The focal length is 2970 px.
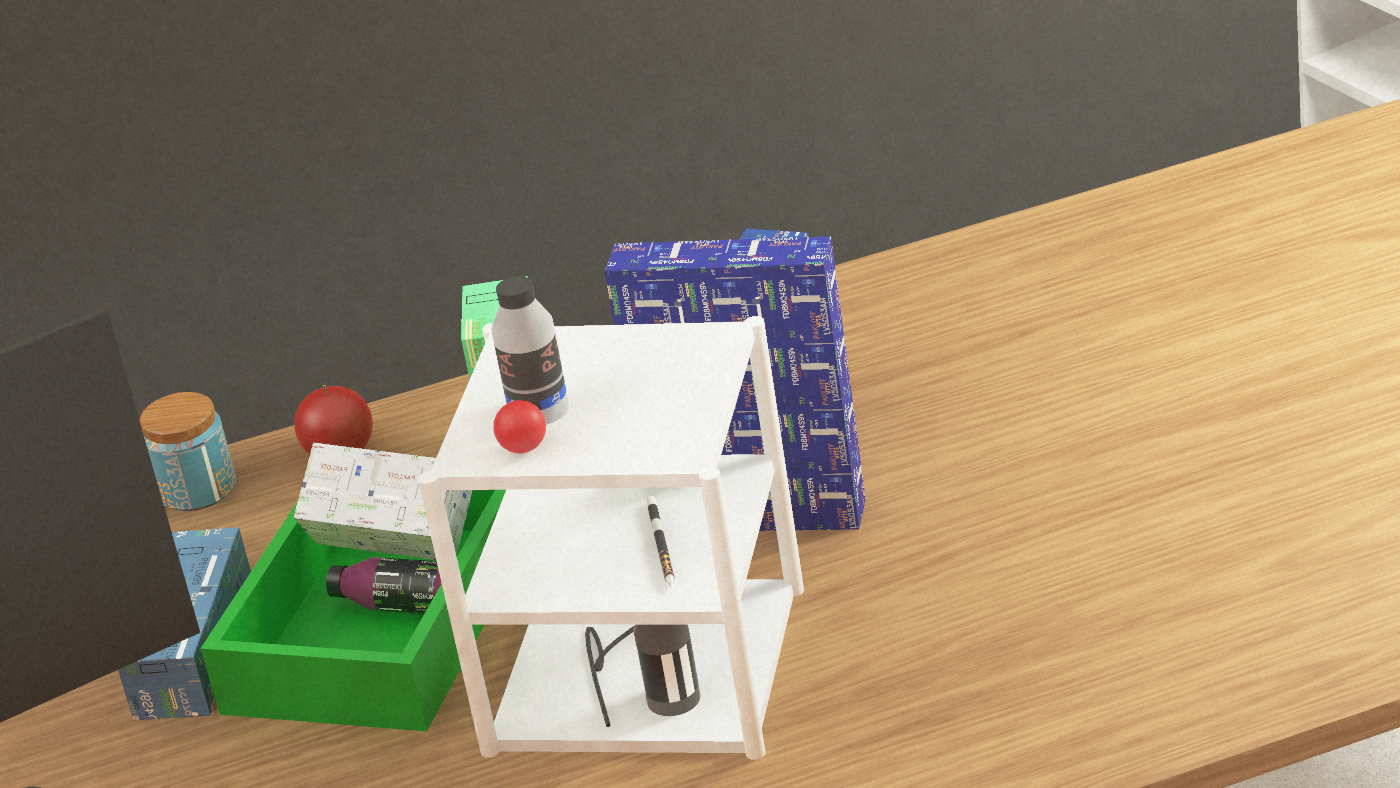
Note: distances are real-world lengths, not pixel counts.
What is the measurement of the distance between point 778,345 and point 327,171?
0.778 meters

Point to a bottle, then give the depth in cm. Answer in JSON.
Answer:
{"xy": [667, 668], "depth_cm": 251.1}

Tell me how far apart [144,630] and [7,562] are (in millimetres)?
146

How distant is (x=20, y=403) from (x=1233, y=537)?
107.0 cm

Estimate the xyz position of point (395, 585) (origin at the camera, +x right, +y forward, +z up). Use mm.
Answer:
(-277, 2705, -174)

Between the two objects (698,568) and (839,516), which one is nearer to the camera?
(698,568)

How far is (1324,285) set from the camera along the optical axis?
2992mm

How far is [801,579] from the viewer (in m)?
2.675

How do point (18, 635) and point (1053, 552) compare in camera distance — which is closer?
point (18, 635)

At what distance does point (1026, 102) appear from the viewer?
348.1 cm

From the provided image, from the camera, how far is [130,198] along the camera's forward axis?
317.5 cm

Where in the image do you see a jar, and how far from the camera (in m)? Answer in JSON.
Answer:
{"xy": [188, 451], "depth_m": 2.890}

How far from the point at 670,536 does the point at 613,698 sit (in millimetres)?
158

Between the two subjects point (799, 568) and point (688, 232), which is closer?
point (799, 568)

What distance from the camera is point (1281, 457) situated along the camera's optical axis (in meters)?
2.754

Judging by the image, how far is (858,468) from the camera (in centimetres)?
275.3

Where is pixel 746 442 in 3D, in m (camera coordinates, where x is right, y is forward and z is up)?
(0.042, 2.716, -0.044)

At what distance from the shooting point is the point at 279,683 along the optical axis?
2606 millimetres

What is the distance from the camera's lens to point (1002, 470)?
279.9 cm
